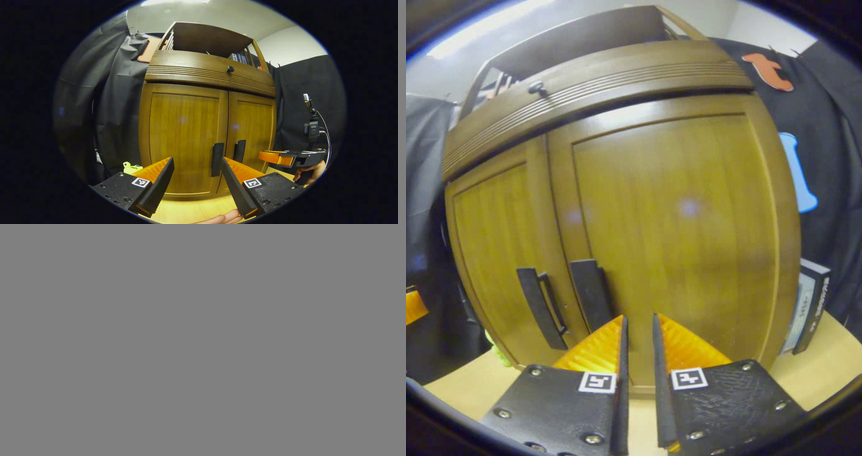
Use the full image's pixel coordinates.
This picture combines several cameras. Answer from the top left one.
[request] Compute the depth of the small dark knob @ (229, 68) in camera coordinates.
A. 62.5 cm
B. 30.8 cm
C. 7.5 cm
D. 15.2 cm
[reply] B
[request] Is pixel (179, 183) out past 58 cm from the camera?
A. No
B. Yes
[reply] A
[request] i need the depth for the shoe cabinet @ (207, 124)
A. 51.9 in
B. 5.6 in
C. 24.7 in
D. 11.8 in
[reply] D
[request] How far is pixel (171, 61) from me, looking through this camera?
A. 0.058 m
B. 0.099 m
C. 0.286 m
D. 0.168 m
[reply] C
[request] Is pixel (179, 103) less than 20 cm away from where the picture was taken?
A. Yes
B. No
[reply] B
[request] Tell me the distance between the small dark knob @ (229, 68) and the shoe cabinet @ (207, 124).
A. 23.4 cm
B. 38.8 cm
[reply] A
